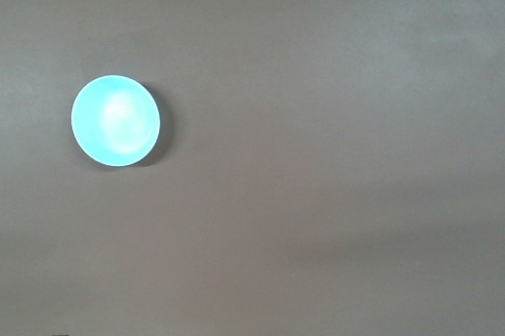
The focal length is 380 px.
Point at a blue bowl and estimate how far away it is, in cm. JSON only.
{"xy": [116, 120], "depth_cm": 54.4}
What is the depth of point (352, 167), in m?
0.560
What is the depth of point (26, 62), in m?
0.532
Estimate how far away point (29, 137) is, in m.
0.556
